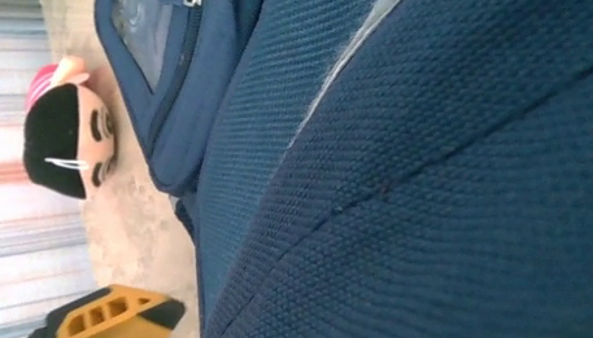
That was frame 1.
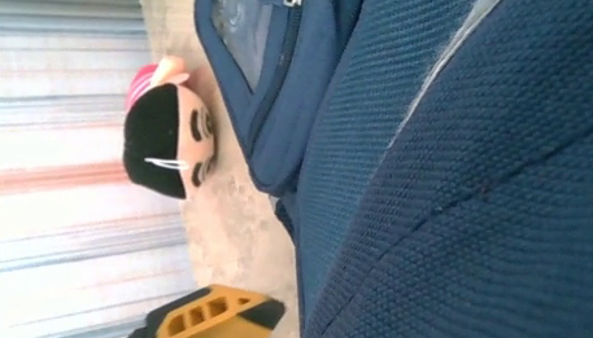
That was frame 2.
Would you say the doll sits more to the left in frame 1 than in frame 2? Yes.
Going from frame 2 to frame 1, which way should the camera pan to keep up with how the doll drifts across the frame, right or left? Left.
